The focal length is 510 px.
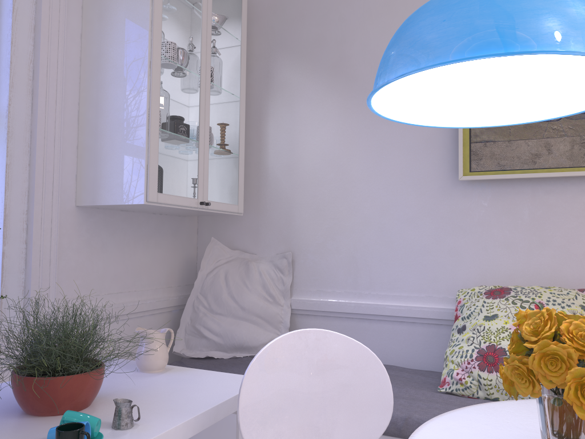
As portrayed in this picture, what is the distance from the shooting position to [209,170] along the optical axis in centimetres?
253

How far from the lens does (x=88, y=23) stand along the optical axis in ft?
7.48

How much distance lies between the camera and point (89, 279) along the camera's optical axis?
233 cm

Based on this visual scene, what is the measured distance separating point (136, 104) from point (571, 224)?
200 cm

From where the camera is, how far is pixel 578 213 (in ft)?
7.49

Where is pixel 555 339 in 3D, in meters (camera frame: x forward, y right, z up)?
(0.93, 0.48, -0.22)

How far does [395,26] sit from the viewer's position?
8.77ft

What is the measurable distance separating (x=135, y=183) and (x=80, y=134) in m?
0.40

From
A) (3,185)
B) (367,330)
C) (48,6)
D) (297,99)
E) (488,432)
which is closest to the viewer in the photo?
(488,432)

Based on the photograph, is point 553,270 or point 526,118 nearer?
point 526,118

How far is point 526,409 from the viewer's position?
1.40 metres

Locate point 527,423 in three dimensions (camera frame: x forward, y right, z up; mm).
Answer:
(1289, 598, -518)

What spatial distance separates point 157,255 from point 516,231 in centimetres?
183

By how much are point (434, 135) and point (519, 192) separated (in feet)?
1.61

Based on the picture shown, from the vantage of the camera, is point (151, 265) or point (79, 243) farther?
point (151, 265)

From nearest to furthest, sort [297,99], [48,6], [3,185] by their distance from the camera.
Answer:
1. [3,185]
2. [48,6]
3. [297,99]

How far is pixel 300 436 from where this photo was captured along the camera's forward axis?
135 cm

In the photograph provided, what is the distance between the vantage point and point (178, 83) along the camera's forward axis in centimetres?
230

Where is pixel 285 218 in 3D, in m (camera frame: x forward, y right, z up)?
(2.87, -0.04, 0.01)

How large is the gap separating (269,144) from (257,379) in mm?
1853

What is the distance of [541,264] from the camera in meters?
2.33

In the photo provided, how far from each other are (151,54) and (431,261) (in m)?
1.63
